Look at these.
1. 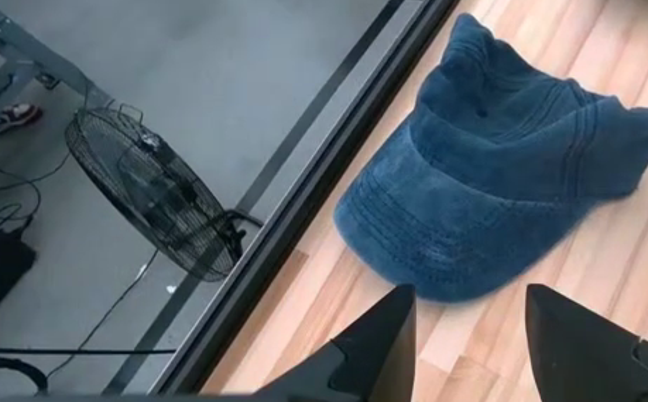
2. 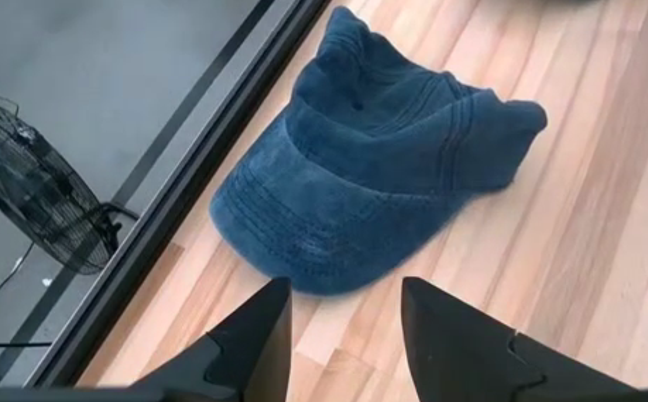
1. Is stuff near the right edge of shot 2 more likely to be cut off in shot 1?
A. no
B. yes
B
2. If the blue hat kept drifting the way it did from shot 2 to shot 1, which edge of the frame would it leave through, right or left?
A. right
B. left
A
